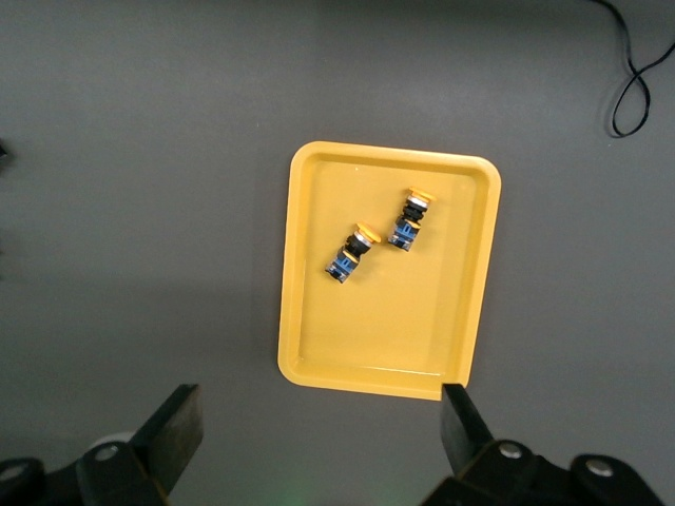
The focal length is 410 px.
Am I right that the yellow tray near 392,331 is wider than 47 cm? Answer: No
